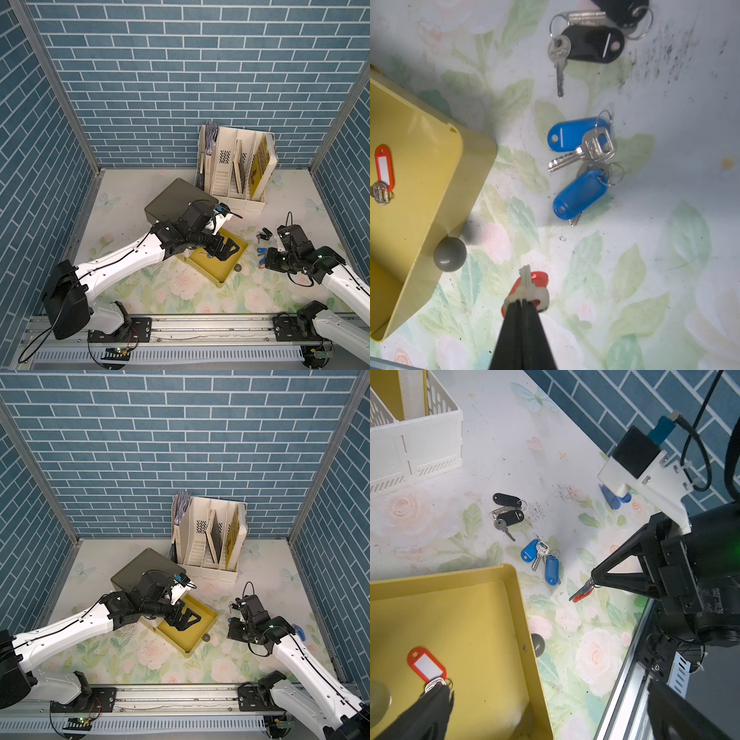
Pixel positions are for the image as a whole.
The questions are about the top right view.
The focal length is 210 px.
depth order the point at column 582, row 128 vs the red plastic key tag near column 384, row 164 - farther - the red plastic key tag near column 384, row 164
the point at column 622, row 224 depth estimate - 17.8 cm
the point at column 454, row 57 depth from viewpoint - 18.8 cm
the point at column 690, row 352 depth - 17.8 cm
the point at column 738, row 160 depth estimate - 16.5 cm
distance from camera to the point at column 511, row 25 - 17.9 cm
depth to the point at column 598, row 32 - 16.7 cm
